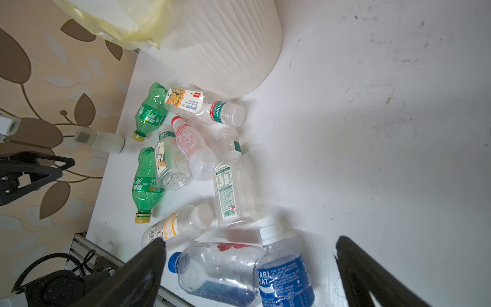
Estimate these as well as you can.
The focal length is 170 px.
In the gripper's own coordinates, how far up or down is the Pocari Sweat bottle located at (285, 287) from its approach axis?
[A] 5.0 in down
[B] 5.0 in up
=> [A]
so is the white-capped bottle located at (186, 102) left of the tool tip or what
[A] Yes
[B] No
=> [A]
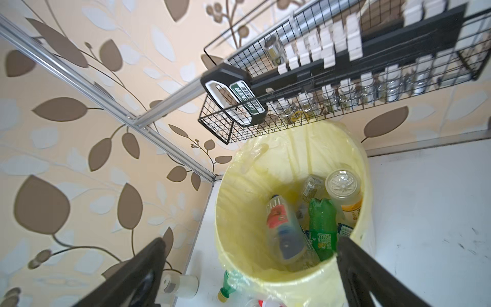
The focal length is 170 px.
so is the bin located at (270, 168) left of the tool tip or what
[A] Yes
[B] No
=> [B]
